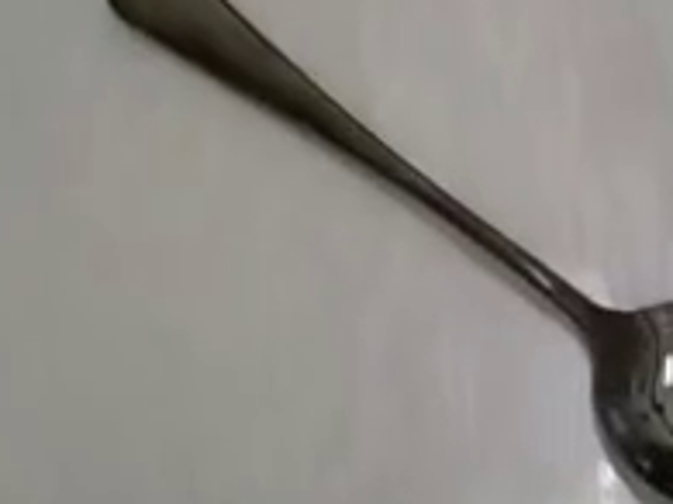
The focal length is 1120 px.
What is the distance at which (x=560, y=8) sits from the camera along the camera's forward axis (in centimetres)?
25.7

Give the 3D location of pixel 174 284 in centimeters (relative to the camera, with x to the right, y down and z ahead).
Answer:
(-3.4, 0.7, 24.1)

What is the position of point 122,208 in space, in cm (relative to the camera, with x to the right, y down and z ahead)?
(-4.6, -0.9, 24.7)

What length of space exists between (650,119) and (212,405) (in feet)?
0.372

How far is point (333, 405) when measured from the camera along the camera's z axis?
0.756 feet

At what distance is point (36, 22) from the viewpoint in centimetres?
26.2

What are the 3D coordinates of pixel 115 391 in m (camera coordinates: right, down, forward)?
(-0.046, 0.029, 0.234)

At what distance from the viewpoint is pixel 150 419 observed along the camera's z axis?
232 mm

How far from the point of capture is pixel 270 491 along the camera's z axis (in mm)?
226

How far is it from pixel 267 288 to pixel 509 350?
0.172 feet

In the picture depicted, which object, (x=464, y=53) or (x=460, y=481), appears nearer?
(x=460, y=481)

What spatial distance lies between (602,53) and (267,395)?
0.348 feet

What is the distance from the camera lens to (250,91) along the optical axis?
25.2 centimetres

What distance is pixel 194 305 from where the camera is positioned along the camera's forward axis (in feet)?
0.784

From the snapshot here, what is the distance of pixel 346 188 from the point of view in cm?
24.6

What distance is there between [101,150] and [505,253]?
0.091 m

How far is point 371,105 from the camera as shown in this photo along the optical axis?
0.251 m

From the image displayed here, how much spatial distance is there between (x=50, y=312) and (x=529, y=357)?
102mm
